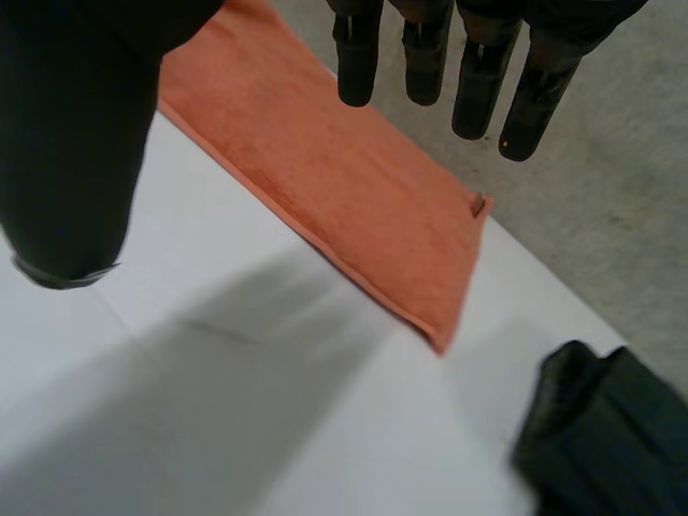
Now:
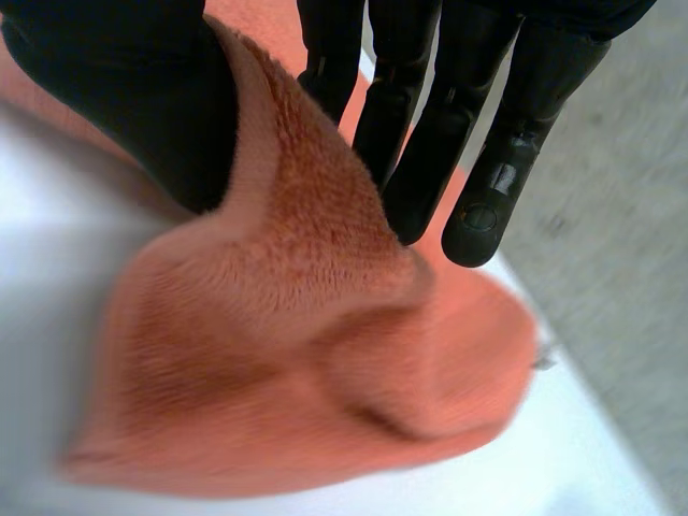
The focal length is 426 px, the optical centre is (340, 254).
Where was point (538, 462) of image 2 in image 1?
[492, 304]
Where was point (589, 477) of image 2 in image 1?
[538, 311]
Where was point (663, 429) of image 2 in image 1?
[597, 271]
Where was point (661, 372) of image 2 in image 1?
[585, 229]
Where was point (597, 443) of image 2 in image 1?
[546, 292]
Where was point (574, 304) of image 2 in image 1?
[512, 198]
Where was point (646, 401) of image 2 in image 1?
[581, 254]
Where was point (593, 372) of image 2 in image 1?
[539, 245]
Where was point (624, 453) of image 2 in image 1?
[573, 297]
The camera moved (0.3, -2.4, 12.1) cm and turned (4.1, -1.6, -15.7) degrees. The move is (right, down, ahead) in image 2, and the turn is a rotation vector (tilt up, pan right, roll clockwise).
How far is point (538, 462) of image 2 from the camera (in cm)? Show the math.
Same point in image 1: (492, 304)
Lens distortion: small
Without the rotation = (492, 304) rotated by (-4.1, 1.6, 15.7) degrees = (484, 378)
Parallax in y = 378 - 462 = -84 px
Pixels from centre = 378 - 254 = 124 px
Depth = (focal length · move down - pixels from centre · move ahead) / parallax = (426 · (-2.4) - 124 · 12.1) / (-84) = (-1022.4 - 1500.4) / (-84) = -2522.8 / (-84) = 30.0 cm
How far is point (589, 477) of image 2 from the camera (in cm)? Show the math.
Same point in image 1: (538, 311)
Lens distortion: small
Without the rotation = (538, 311) rotated by (-4.1, 1.6, 15.7) degrees = (528, 398)
Parallax in y = 398 - 477 = -79 px
Pixels from centre = 398 - 254 = 144 px
Depth = (focal length · move down - pixels from centre · move ahead) / parallax = (426 · (-2.4) - 144 · 12.1) / (-79) = (-1022.4 - 1742.4) / (-79) = -2764.8 / (-79) = 35.0 cm
